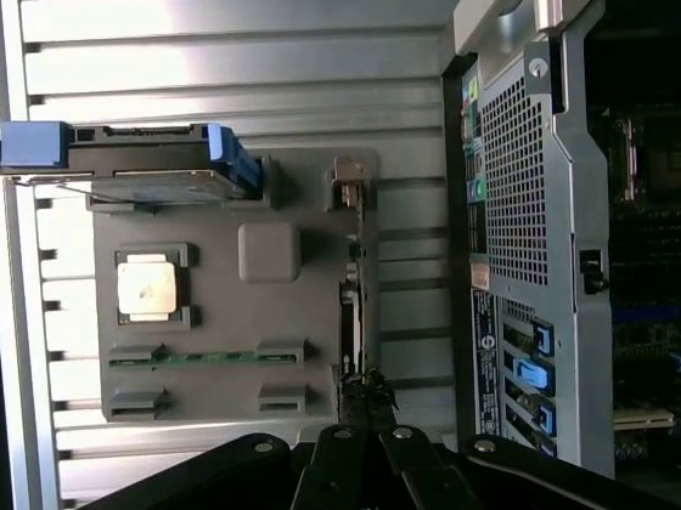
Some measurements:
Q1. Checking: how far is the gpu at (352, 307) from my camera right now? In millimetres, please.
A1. It's 298 mm away.

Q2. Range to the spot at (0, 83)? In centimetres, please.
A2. About 36.8 cm from the camera.

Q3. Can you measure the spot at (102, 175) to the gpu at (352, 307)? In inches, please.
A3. Just about 6.2 in.

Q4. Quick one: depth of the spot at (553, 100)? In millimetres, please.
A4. Approximately 226 mm.

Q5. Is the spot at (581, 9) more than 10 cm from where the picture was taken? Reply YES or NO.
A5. YES

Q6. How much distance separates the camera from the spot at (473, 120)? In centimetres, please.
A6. Maybe 33.9 cm.

